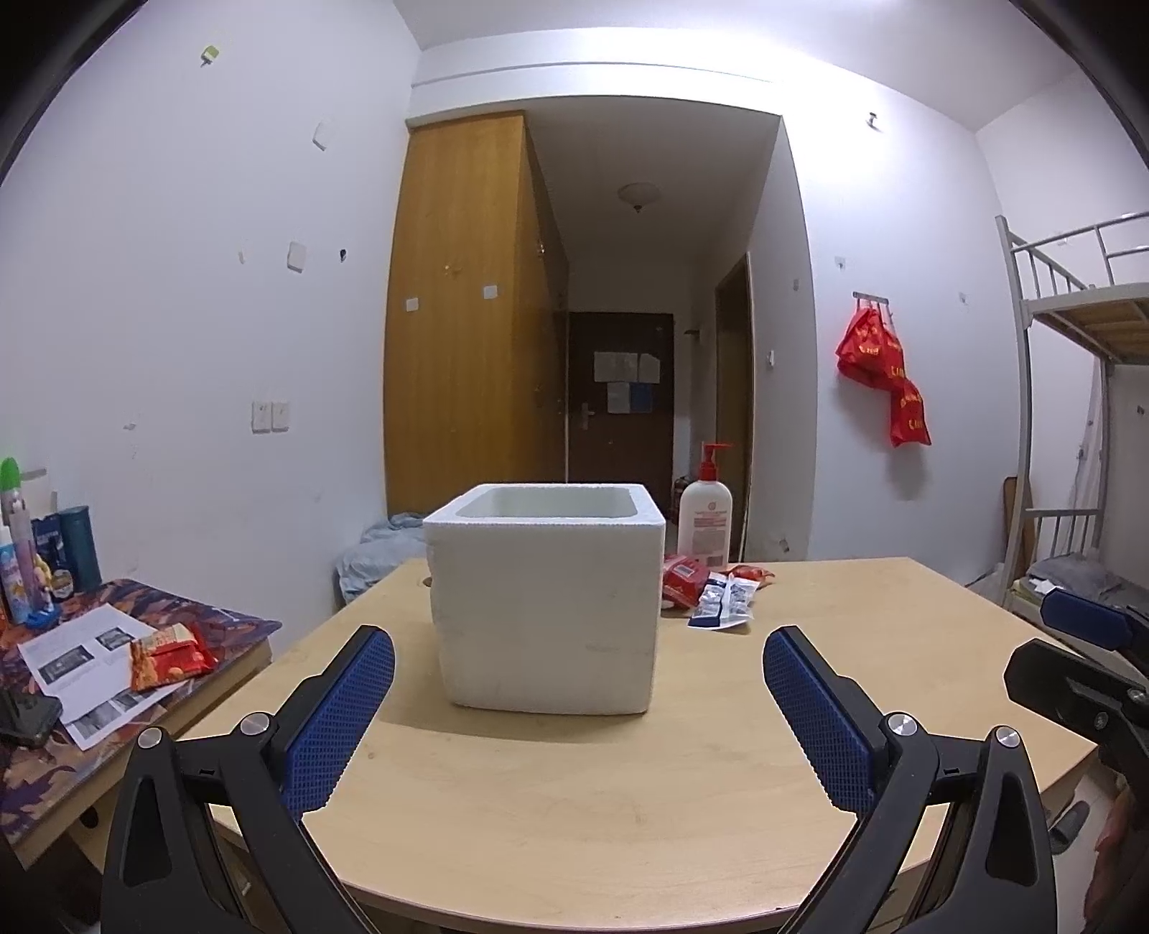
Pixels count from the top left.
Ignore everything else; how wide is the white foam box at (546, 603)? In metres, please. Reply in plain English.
The estimated width of the white foam box at (546, 603) is 0.171 m.
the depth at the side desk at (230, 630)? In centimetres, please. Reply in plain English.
Relative to the camera, the side desk at (230, 630) sits at a depth of 40.2 cm.
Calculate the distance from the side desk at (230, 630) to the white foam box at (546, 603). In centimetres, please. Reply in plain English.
The side desk at (230, 630) and the white foam box at (546, 603) sit about 42.2 cm from each other.
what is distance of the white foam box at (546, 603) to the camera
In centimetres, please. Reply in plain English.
Measured from the camera, the white foam box at (546, 603) is 31.0 cm away.
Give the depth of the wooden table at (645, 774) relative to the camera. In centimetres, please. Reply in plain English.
From where the picture was taken, the wooden table at (645, 774) is about 25.8 cm away.
